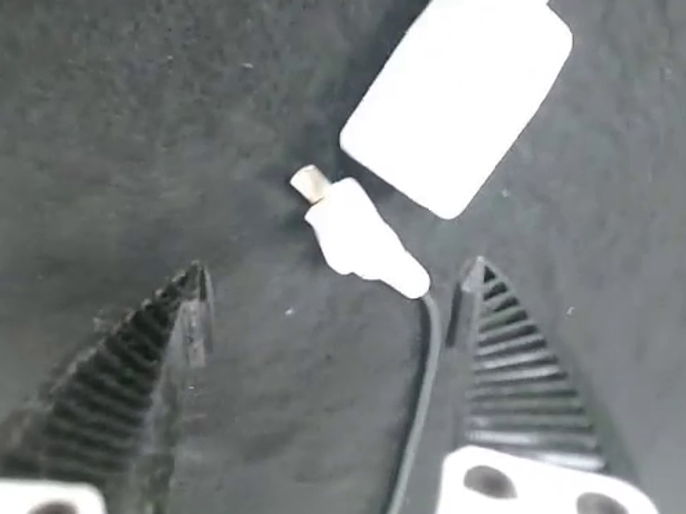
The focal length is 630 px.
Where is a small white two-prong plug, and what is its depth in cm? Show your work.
Pixel: (356, 235)
Opposite edges: (326, 259), (381, 217)
Apparent span = √((381 - 326)² + (259 - 217)²) = 69 px
Physical span ≈ 1.8 cm
Depth = focal length · physical span / apparent span = 630 · 1.8 / 69 = 16.4 cm
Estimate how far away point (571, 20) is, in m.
0.163
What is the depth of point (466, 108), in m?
0.139
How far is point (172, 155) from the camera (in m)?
0.145
